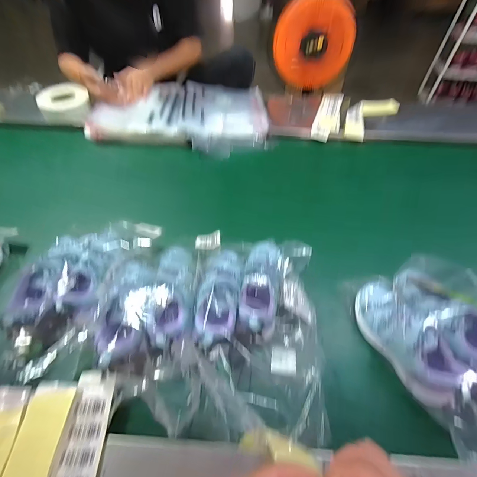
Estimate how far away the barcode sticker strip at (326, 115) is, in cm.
89.0
